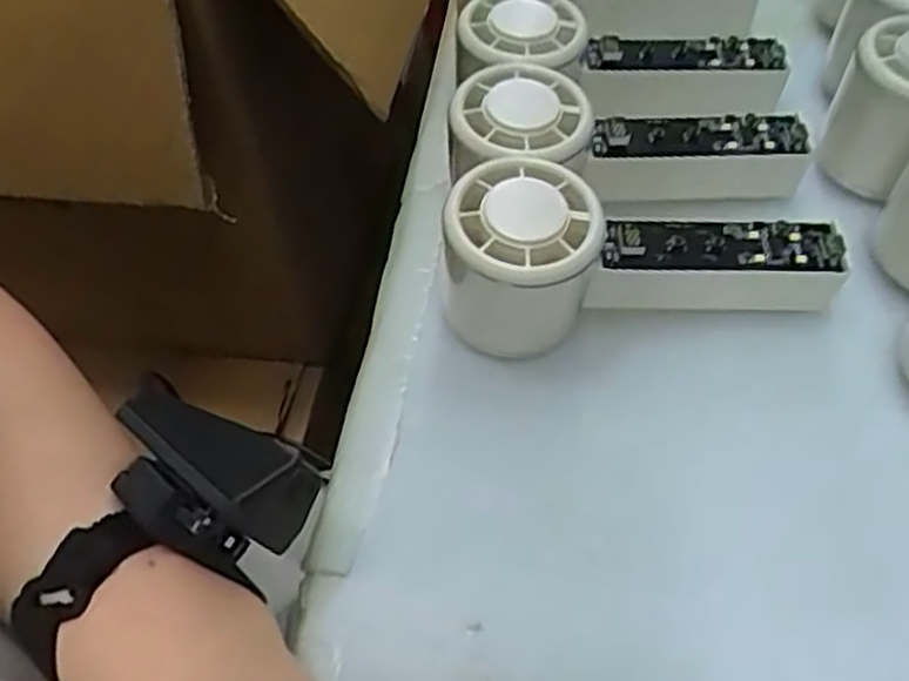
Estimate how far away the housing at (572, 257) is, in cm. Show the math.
Edge pixels: (443, 304), (844, 237)
Physical span ≈ 15.0 cm
Apparent span = √((844 - 443)² + (304 - 237)²) = 407 px
Focal length ≈ 870 px
Distance from the camera = focal length · physical span / apparent span = 870 · 15.0 / 407 = 32.1 cm
